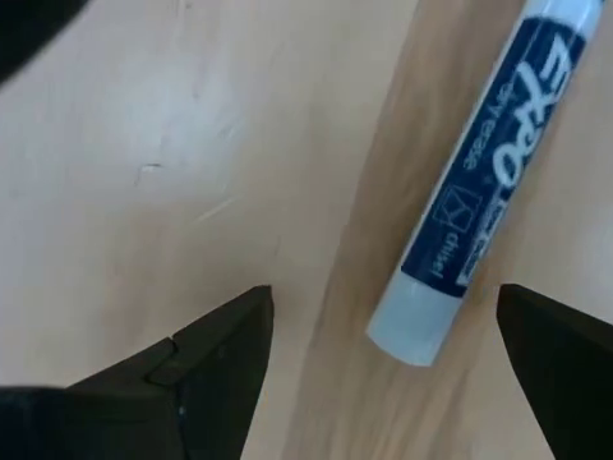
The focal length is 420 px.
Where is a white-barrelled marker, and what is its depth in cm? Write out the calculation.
Pixel: (410, 323)
Edge pixels: (452, 156), (515, 187)
Span in the image = √((515 − 452)² + (187 − 156)²) = 70 px
Actual span ≈ 1.7 cm
Distance = focal length × actual span ÷ span in the image = 420 × 1.7 ÷ 70 = 10.2 cm
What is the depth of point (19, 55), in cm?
9.9
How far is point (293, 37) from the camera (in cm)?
10.5
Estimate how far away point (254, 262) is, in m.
0.115
